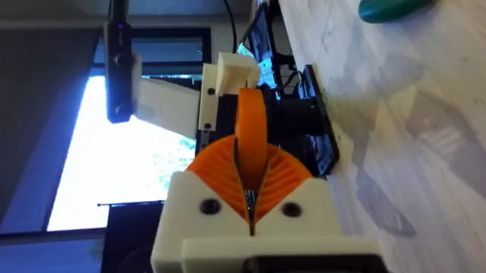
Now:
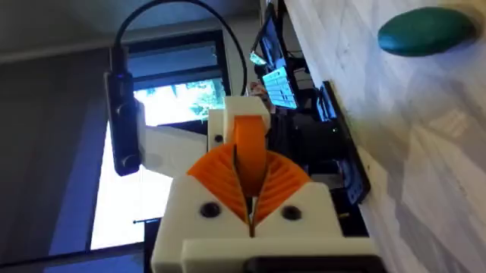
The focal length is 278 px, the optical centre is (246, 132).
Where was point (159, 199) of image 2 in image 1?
[127, 186]
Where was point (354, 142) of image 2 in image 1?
[328, 118]
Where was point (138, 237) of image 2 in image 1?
[100, 222]
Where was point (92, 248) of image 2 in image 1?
[49, 229]
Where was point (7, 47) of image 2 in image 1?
out of view
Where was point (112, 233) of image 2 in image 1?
[72, 215]
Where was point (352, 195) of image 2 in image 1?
[322, 165]
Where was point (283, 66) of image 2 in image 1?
[270, 57]
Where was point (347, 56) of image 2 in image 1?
[330, 38]
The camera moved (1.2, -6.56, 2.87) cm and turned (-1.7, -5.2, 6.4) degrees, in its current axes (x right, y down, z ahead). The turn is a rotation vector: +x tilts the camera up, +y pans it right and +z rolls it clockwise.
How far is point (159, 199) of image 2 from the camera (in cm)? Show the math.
Same point in image 1: (127, 186)
Lens distortion: small
Corrected for the turn = (127, 186) rotated by (1.7, 5.2, -6.4) degrees = (162, 187)
Shift in y = 187 - 199 = -12 px
Pixels from centre = 187 - 132 = 55 px
Depth = (focal length · move down - pixels from centre · move ahead) / shift = (278 · (-6.56) - 55 · 2.87) / (-12) = (-1823.68 - 157.85) / (-12) = -1981.53 / (-12) = 165.1 cm
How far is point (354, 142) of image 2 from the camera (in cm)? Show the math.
Same point in image 1: (328, 118)
Lens distortion: small
Corrected for the turn = (328, 118) rotated by (1.7, 5.2, -6.4) degrees = (354, 98)
Shift in y = 98 - 142 = -44 px
Pixels from centre = 98 - 132 = -34 px
Depth = (focal length · move down - pixels from centre · move ahead) / shift = (278 · (-6.56) - (-34) · 2.87) / (-44) = (-1823.68 - (-97.58)) / (-44) = -1726.1 / (-44) = 39.2 cm
